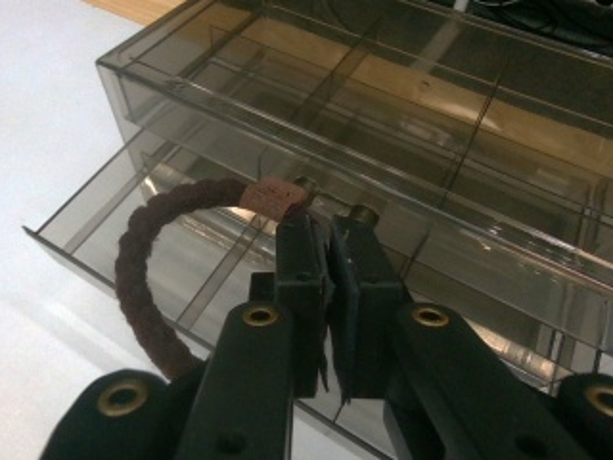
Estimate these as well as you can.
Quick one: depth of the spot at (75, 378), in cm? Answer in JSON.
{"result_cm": 19.8}
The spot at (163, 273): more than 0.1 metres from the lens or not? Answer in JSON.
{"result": true}
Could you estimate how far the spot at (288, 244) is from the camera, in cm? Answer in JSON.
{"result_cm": 8.8}
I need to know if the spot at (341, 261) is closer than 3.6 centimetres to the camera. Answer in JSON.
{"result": false}
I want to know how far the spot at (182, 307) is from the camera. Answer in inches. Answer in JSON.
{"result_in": 8.8}
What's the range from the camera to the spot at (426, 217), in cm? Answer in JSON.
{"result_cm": 14.7}
